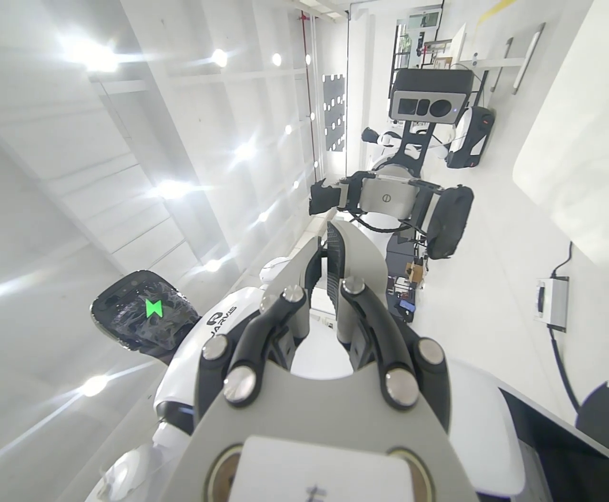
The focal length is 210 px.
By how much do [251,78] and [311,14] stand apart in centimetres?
301.4

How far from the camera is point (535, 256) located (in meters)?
1.424

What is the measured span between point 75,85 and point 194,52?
2.138 m

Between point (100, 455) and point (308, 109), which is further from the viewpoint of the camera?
point (308, 109)

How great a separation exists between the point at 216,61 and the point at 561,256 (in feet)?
18.278

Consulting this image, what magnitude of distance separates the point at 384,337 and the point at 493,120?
10.736 ft

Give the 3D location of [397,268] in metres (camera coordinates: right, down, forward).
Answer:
(1.720, 0.771, 4.842)

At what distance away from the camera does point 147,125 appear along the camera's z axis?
10.898ft

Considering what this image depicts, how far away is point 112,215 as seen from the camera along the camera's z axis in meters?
2.901

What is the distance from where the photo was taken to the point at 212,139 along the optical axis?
420.5 centimetres

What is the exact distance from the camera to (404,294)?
4684 mm

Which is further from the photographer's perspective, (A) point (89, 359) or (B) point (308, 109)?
(B) point (308, 109)

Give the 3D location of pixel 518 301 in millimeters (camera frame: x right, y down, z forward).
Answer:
(1396, 474, 1510)

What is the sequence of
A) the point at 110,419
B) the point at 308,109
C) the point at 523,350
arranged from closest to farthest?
the point at 523,350
the point at 110,419
the point at 308,109

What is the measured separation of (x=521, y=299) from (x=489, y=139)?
6.293ft

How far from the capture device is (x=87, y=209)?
2630mm

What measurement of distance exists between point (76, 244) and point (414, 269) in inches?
221.80

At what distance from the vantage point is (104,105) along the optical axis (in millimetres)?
2702

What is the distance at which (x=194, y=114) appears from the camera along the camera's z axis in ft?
12.341

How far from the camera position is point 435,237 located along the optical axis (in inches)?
8.56

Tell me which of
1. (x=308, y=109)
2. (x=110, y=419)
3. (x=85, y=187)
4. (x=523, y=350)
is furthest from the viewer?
(x=308, y=109)

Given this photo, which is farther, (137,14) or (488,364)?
(137,14)

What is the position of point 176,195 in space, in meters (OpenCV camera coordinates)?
(-2.604, -0.706, 3.767)
